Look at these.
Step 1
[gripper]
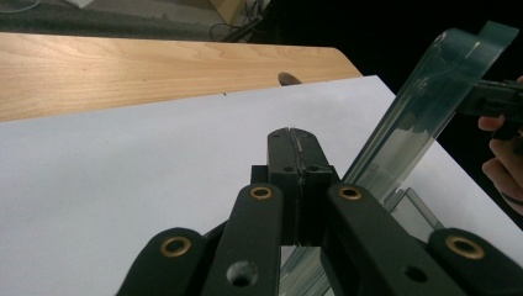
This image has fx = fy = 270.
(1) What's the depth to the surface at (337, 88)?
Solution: 16.2 inches.
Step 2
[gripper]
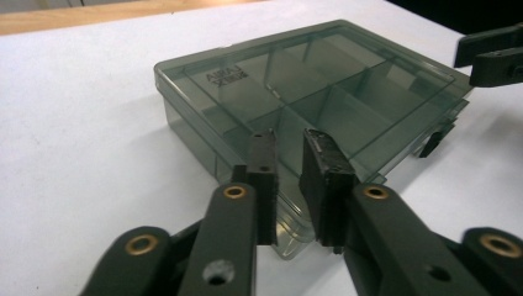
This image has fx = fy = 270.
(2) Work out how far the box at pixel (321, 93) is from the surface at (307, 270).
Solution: My estimate is 4.5 inches.
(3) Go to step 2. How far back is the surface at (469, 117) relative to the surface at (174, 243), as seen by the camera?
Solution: The surface at (469, 117) is farther by 7.9 inches.
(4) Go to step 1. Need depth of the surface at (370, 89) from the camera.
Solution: It's about 18.6 inches away.
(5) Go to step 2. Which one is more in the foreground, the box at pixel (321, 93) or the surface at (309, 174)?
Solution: The surface at (309, 174) is nearer.
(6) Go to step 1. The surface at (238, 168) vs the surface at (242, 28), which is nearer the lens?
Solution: Should be the surface at (238, 168).
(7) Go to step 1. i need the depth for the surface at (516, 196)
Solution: I'd say 10.0 inches.
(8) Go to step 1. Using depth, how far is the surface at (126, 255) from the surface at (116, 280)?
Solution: The distance is about 0.5 inches.
